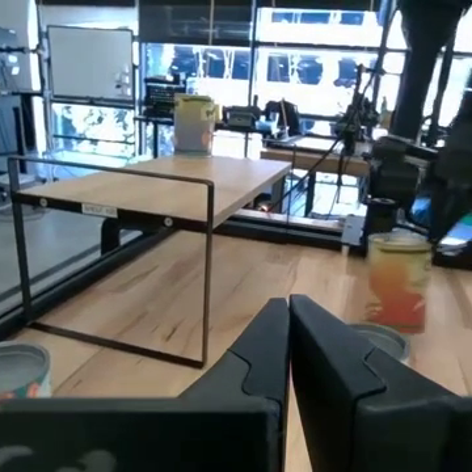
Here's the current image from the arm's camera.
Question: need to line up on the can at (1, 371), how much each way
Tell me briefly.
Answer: Approximately 19.1 cm left and 14.2 cm down.

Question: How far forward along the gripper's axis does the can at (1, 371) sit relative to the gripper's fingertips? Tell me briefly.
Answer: Looks like 16.2 cm.

